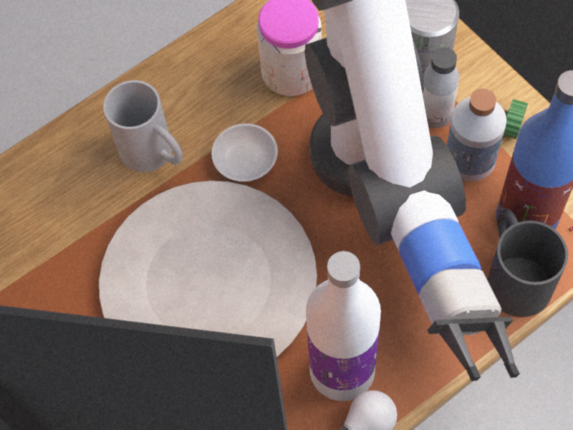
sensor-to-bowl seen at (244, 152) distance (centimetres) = 143
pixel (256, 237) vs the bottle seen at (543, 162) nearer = bottle seen at (543, 162)
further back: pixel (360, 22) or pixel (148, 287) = pixel (148, 287)
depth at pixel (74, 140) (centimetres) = 145
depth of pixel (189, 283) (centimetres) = 135
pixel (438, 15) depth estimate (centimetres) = 138
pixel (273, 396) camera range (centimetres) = 93
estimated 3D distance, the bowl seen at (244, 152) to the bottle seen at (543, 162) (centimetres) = 41
